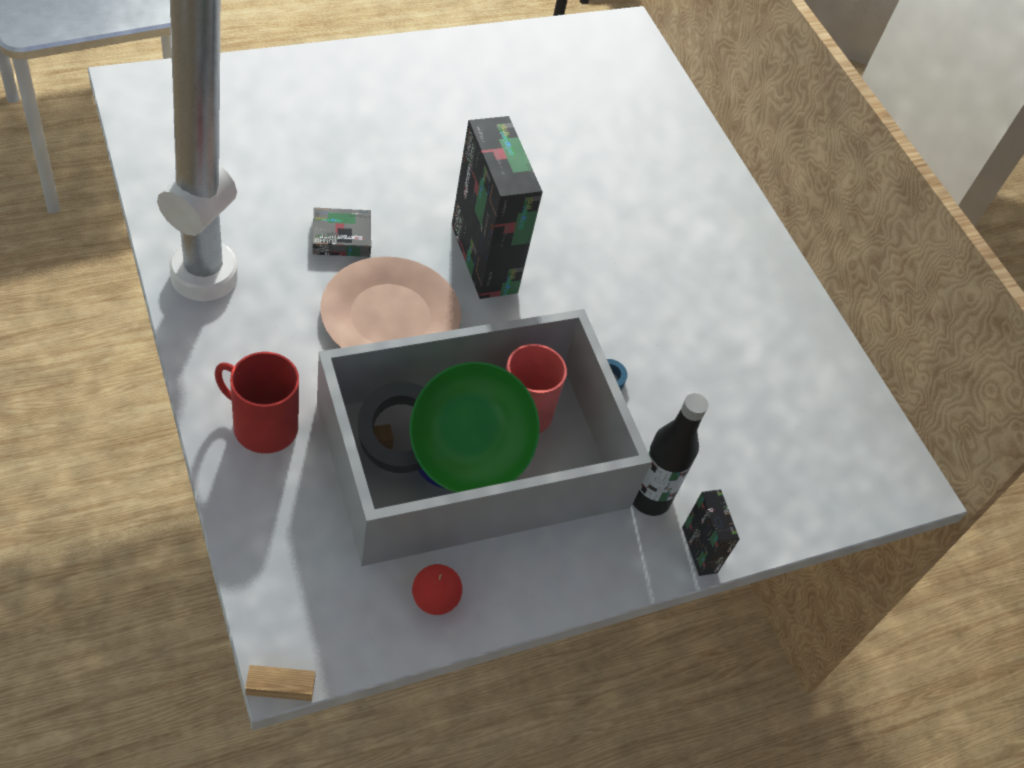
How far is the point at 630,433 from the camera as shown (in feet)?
5.100

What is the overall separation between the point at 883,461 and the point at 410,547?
72.2cm

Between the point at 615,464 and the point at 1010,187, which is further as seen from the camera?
the point at 1010,187

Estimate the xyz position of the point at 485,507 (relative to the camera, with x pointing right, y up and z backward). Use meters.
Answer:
(-0.033, -0.156, -1.490)

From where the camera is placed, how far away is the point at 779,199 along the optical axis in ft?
6.562

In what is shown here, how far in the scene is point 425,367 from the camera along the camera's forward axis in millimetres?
1639

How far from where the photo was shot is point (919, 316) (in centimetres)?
172.4

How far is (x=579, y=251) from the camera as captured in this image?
1.896m

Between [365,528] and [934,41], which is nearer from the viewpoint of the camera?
[365,528]

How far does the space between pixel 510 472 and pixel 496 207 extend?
0.379 m

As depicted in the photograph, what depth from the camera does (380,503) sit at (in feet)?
5.151

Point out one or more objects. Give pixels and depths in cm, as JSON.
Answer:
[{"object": "bottle", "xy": [671, 457], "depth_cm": 151.3}, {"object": "cube", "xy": [384, 435], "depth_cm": 160.4}]

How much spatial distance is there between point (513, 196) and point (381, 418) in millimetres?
359

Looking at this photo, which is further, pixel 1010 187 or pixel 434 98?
pixel 1010 187

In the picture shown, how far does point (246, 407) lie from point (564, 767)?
3.214 feet

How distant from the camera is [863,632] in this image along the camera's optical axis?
6.660 feet

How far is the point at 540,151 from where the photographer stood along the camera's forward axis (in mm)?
2019

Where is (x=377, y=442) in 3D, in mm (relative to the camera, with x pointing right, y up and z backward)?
(-176, -76, -1541)
